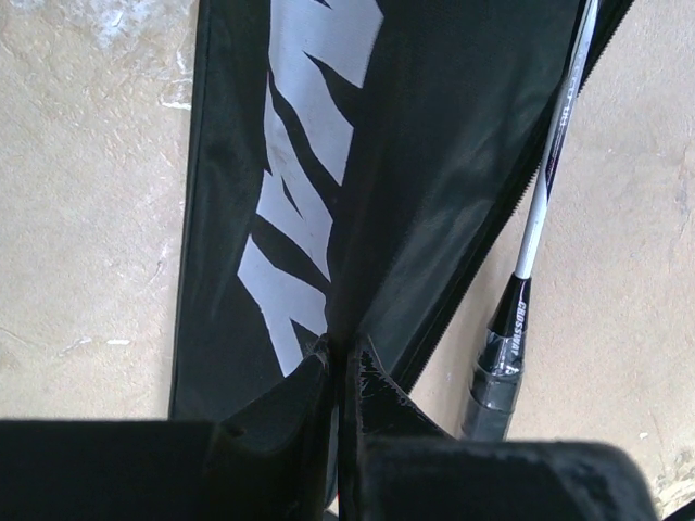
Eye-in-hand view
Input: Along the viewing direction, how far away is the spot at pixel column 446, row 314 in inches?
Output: 9.2
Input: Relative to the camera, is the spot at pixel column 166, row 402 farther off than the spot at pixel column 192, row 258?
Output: yes
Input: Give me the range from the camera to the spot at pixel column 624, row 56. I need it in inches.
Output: 7.6
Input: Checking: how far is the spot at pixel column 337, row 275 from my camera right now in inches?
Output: 8.3
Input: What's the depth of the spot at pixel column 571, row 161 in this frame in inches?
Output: 8.3
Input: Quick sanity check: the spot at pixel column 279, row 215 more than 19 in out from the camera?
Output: no
